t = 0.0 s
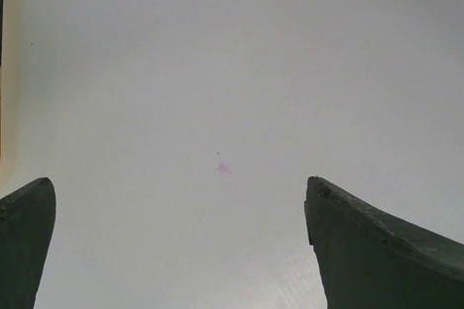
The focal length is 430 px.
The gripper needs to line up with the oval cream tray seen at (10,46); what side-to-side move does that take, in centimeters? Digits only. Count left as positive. 12.0
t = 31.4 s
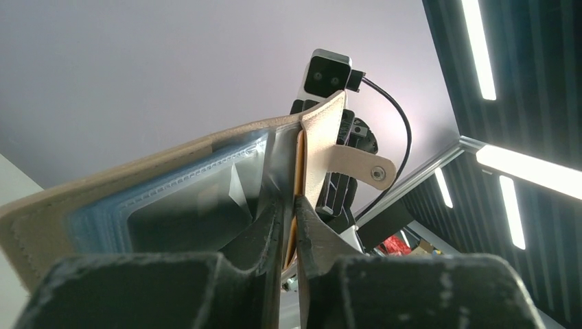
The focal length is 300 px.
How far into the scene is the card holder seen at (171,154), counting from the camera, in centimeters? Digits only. 9.4
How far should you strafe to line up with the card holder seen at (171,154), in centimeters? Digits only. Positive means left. 3.7
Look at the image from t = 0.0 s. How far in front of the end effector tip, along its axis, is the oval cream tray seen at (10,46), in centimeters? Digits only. 15.8
